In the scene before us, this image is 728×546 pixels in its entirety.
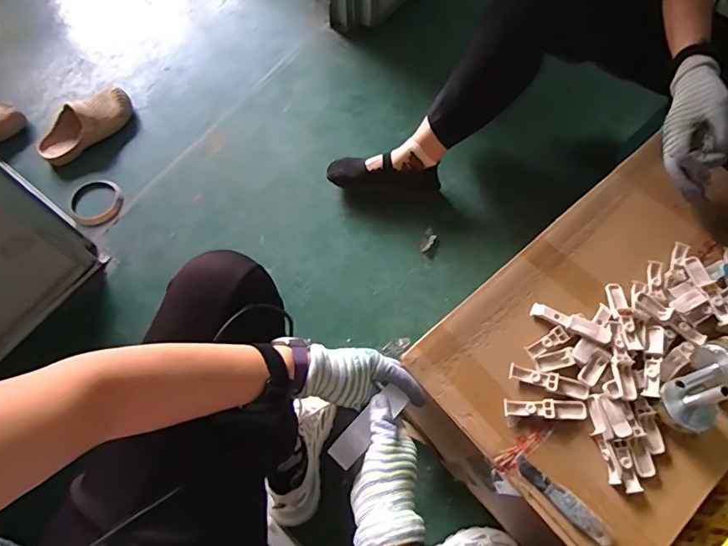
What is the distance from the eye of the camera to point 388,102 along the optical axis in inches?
46.49

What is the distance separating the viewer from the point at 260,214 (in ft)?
3.499

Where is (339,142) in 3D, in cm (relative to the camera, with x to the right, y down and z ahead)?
(-5.7, -32.3, 116.0)

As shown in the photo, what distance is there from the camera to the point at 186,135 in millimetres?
1182

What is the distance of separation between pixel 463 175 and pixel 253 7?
2.620 feet

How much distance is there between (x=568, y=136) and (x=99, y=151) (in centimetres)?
113.6

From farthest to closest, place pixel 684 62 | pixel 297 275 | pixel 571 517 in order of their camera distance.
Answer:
1. pixel 297 275
2. pixel 684 62
3. pixel 571 517

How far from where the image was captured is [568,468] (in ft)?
1.737

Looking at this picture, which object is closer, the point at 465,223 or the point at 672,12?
the point at 672,12

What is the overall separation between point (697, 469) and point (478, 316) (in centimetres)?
31.3

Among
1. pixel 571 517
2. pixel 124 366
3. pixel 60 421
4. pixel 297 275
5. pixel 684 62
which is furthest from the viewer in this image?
pixel 297 275

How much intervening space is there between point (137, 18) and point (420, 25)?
80.5 cm

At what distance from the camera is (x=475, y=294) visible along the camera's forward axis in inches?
24.32

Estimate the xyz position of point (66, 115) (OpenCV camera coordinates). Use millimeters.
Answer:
(-686, -365, 1132)

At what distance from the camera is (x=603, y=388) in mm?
553

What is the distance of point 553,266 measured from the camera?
63.6 centimetres

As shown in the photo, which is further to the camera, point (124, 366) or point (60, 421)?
point (124, 366)

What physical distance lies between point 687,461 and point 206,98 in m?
1.250

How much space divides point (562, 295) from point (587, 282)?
0.044 m

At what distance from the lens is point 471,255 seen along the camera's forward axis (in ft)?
3.328

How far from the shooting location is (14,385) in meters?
0.350

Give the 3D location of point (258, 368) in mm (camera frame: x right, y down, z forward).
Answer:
(-105, 96, 477)

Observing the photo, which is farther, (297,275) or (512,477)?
(297,275)
